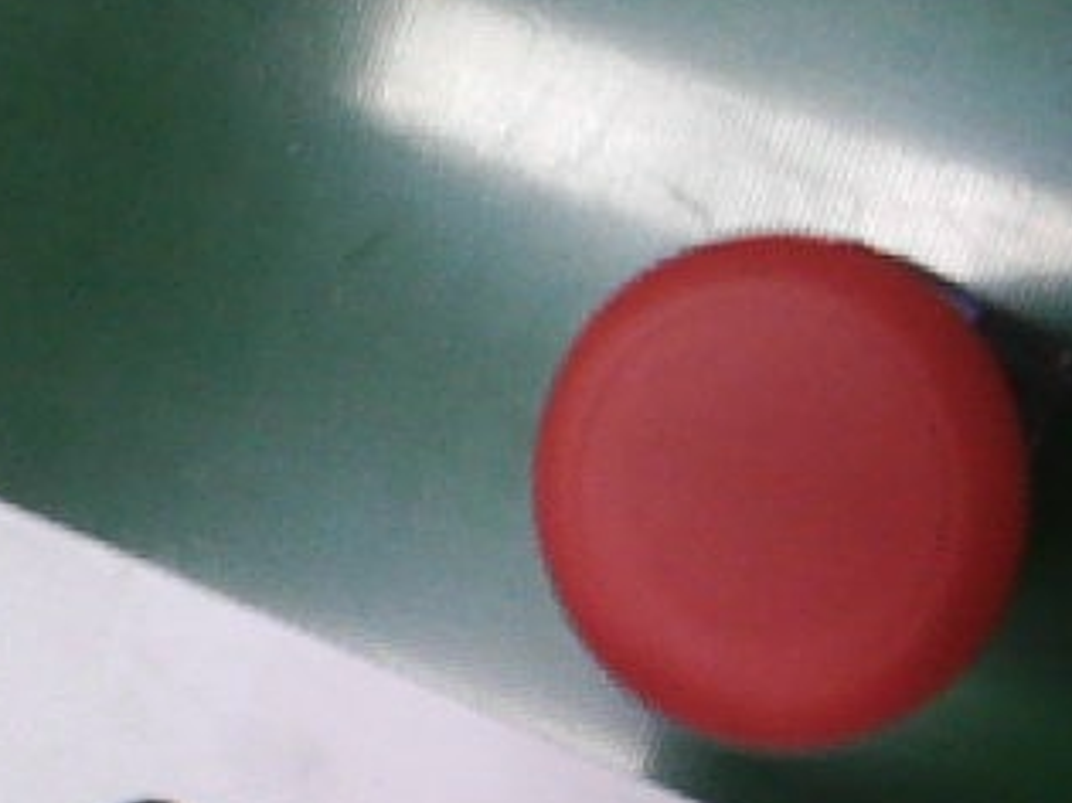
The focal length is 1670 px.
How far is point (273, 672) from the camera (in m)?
0.298
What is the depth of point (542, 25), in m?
0.205
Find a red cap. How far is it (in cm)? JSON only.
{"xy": [781, 488], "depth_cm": 11.2}
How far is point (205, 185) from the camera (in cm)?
21.7
